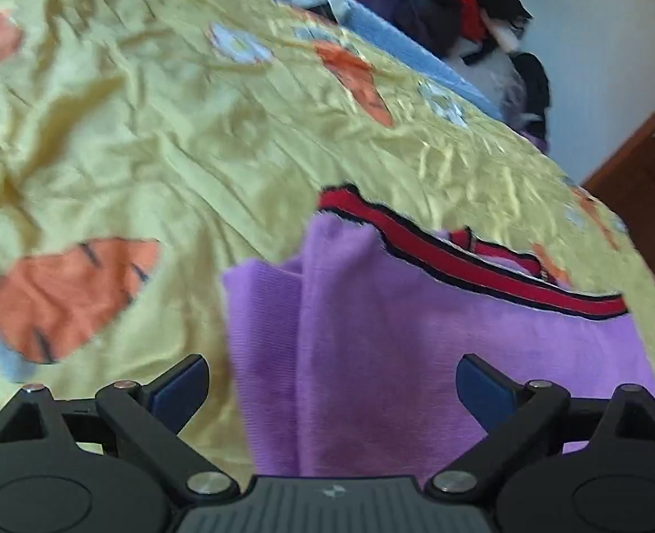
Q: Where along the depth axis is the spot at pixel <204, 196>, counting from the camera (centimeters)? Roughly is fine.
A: Looks like 22 cm.
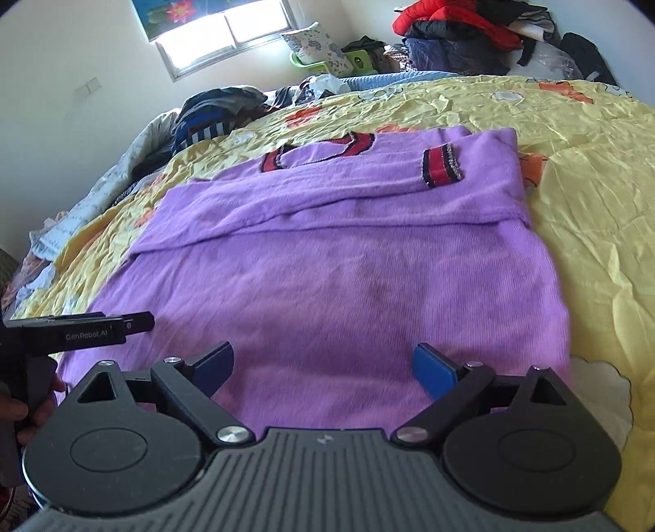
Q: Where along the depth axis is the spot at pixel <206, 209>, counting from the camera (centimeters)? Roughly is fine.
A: Looks like 35 cm.
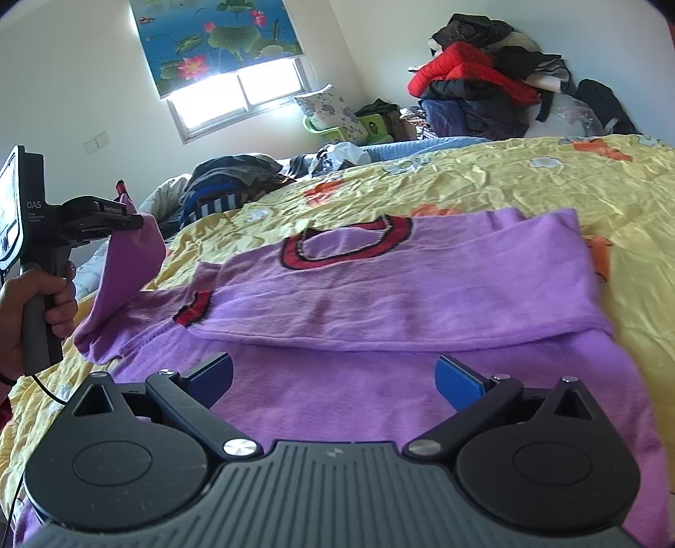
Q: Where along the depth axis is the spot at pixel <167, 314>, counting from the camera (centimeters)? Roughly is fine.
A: Looks like 37 cm.
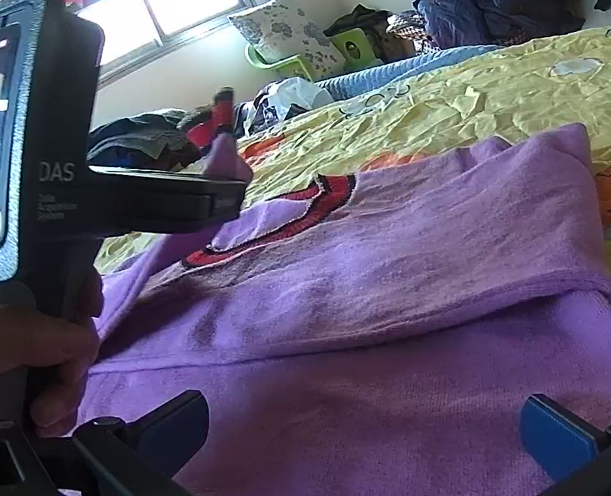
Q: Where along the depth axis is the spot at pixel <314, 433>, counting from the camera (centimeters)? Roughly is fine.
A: Looks like 18 cm.
